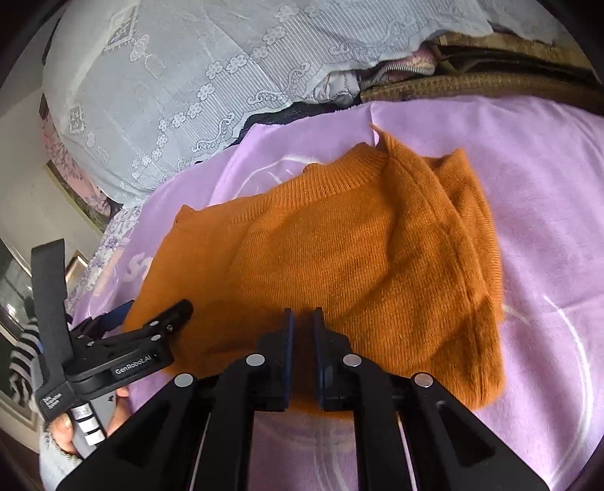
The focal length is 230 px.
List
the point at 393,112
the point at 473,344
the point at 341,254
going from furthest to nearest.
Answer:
the point at 393,112
the point at 341,254
the point at 473,344

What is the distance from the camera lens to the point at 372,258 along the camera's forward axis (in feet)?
0.42

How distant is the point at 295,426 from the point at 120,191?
110.1 centimetres

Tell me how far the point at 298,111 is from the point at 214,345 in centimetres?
47.8

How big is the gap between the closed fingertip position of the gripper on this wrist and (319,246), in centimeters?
4.8

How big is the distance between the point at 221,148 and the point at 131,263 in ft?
1.24

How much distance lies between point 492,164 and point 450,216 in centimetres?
7.3

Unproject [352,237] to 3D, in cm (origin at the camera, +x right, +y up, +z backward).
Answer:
(3.0, 1.2, -14.3)

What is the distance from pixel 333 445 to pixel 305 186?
185mm

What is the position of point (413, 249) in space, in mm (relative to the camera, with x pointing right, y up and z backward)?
(57, 3, -113)

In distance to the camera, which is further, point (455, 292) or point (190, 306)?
point (190, 306)

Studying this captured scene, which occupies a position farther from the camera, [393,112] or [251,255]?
[393,112]

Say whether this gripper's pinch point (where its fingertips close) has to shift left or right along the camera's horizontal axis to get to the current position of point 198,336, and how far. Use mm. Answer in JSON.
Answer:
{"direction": "left", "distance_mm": 79}

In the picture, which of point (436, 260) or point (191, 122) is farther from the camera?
point (191, 122)

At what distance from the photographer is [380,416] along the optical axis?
52 mm

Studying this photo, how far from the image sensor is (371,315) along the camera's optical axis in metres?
0.11

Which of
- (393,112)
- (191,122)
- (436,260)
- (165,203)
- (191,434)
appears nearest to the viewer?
(191,434)

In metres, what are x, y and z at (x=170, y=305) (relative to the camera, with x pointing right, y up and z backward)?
(-0.124, -0.045, -0.186)

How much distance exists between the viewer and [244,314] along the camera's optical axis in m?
0.14

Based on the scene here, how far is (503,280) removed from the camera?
0.295ft

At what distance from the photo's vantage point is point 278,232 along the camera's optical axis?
0.575 feet

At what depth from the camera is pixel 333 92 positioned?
0.37 meters

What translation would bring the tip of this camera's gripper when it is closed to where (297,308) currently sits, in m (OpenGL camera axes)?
(-0.005, 0.007, 0.000)

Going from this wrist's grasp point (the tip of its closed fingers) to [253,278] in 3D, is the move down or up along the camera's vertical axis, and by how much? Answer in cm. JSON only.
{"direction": "up", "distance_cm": 2.1}

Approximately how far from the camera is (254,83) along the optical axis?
395mm

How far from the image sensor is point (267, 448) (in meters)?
0.09

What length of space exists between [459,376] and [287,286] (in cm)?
10.7
